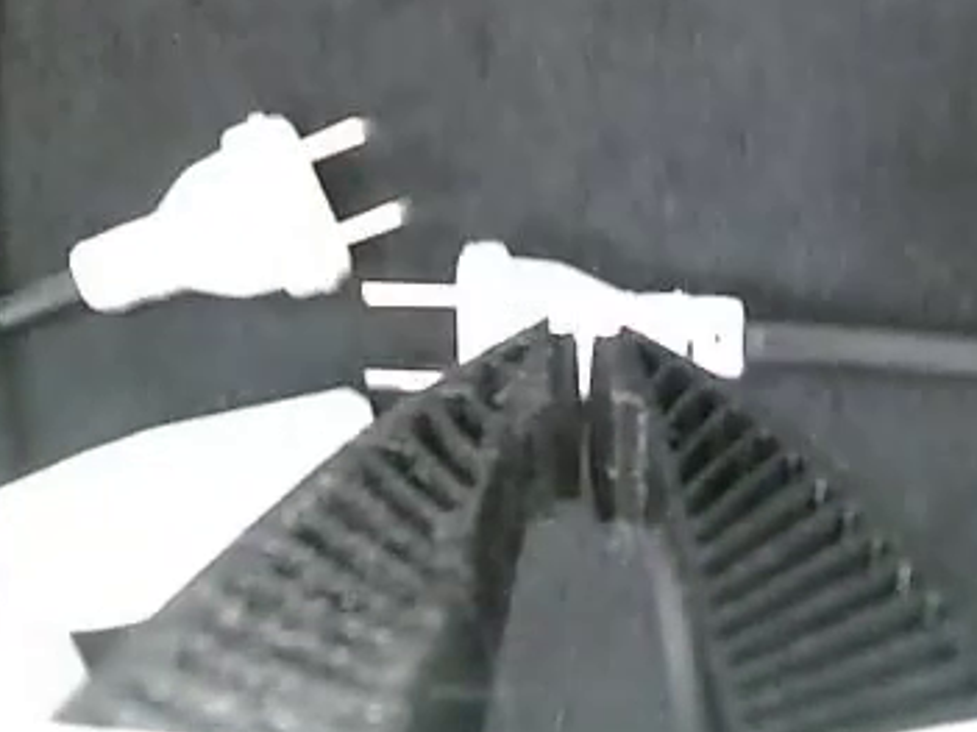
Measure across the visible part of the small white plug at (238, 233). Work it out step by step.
Actual size ≈ 2.5 cm
Edges: (231, 128), (243, 297)
Apparent size = sqrt((243 - 231)^2 + (297 - 128)^2) = 169 px
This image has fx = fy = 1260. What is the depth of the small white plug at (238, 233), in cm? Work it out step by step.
Depth = focal length * actual size / apparent size = 1260 * 2.5 / 169 = 18.6 cm
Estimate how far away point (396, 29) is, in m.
0.180
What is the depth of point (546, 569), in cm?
18.4
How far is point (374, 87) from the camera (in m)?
0.181
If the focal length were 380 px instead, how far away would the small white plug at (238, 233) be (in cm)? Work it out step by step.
Depth = focal length * actual size / apparent size = 380 * 2.5 / 169 = 5.6 cm
